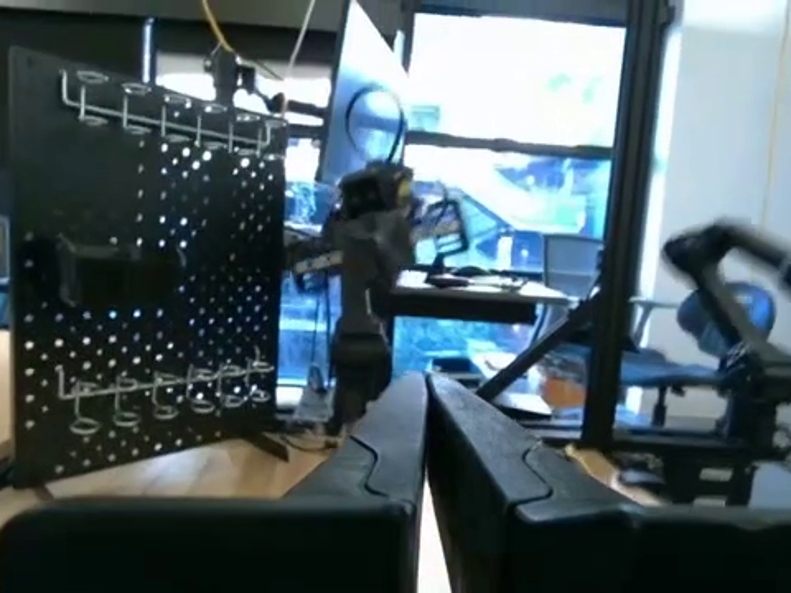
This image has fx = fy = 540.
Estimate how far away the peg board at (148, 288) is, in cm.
56.3
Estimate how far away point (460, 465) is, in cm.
7.4
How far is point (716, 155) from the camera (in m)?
2.978
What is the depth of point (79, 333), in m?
0.519
